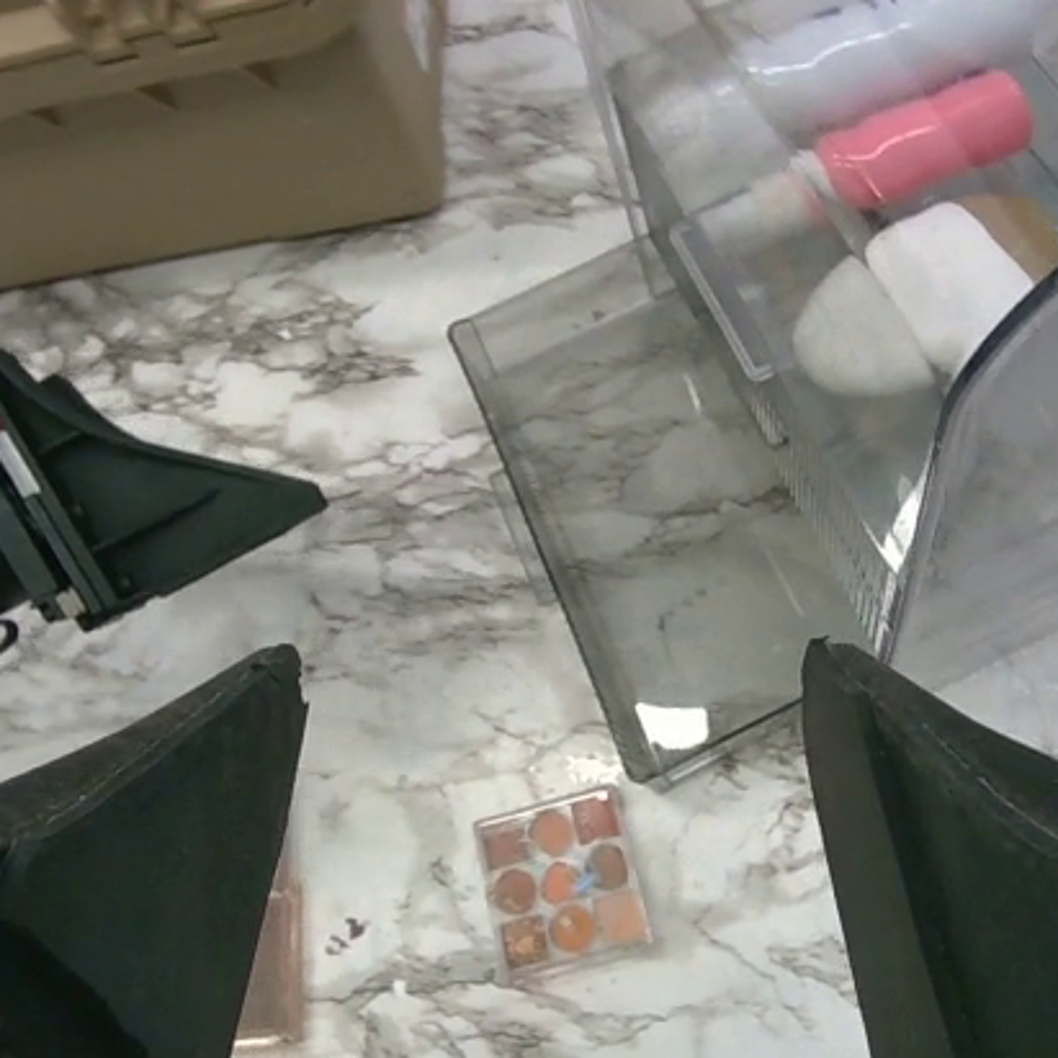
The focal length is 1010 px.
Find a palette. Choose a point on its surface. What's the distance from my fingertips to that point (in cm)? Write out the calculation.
Where the fingertips would meet: at (555, 667), depth ≈ 14.9 cm
Palette: at (562, 881), depth ≈ 43.4 cm
Forward = object depth − fingertip depth = 43.4 − 14.9 = 28.5 cm
Right of the fingertips ≈ -0.8 cm
Down from the fingertips ≈ 13.0 cm
Total distance = √(forward² + right² + down²) = √(28.5² + (-0.8)² + 13.0²) = 31.3 cm
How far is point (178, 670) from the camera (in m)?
0.518
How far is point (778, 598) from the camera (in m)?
0.466
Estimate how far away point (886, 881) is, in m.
0.108
